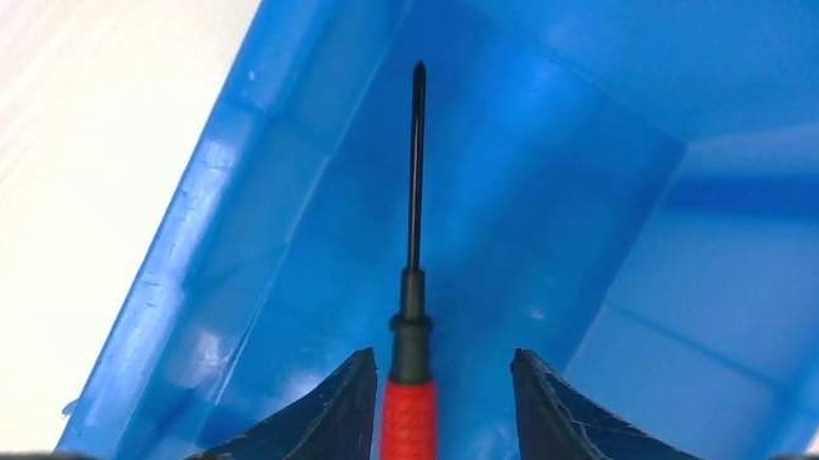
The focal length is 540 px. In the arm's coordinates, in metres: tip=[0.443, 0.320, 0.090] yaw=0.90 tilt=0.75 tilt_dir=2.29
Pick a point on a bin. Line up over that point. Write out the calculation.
Bin: at (174, 275)
Where the gripper would land: (427, 330)
Offset right in the image ≈ -0.059 m
Offset up in the image ≈ 0.029 m
Image right, in the arm's axes = (cos(yaw), sin(yaw)) = (cos(0.90), sin(0.90)) = (0.622, 0.783)
Image up, in the arm's axes = (-sin(yaw), cos(yaw)) = (-0.783, 0.622)
Move = offset right · image right + offset up · image up = -0.059 · (0.622, 0.783) + 0.029 · (-0.783, 0.622) = (-0.059, -0.028) m
Goal = tip + move = (0.443, 0.320) + (-0.059, -0.028) = (0.384, 0.292) m
Length of the move = √((-0.059)² + (-0.028)²) = 0.065 m
Lined up to begin with (within 0.02 m)? 0.065 ≥ 0.02, so no
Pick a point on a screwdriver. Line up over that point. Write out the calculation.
Screwdriver: at (408, 435)
Where the gripper would land: (427, 330)
Offset right in the image ≈ -0.008 m
Offset up in the image ≈ -0.035 m
Image right, in the arm's axes = (cos(yaw), sin(yaw)) = (cos(0.90), sin(0.90)) = (0.622, 0.783)
Image up, in the arm's axes = (-sin(yaw), cos(yaw)) = (-0.783, 0.622)
Move = offset right · image right + offset up · image up = -0.008 · (0.622, 0.783) + (-0.035) · (-0.783, 0.622) = (0.022, -0.028) m
Goal = tip + move = (0.443, 0.320) + (0.022, -0.028) = (0.465, 0.292) m
Length of the move = √(0.022² + (-0.028)²) = 0.036 m
Lined up to begin with (within 0.02 m)? 0.036 ≥ 0.02, so no
